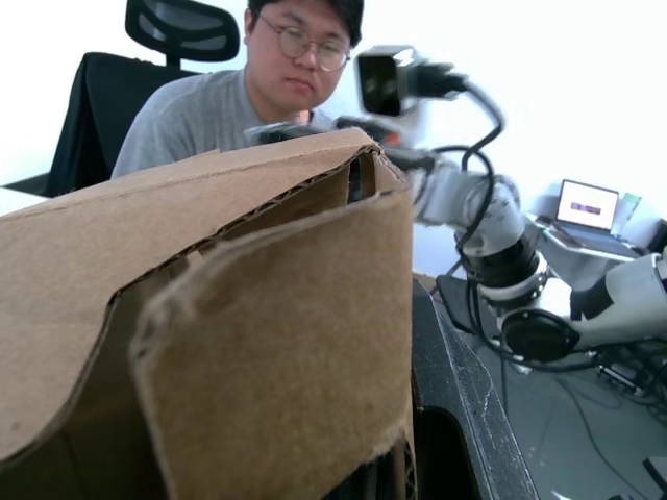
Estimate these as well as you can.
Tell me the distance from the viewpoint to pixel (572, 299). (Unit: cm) 38 cm
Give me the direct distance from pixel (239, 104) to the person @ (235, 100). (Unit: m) 0.01 m
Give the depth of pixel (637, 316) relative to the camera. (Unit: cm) 34 cm
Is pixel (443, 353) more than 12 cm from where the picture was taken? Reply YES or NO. NO
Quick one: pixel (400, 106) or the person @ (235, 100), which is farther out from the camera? The person @ (235, 100)
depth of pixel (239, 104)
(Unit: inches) 30 in
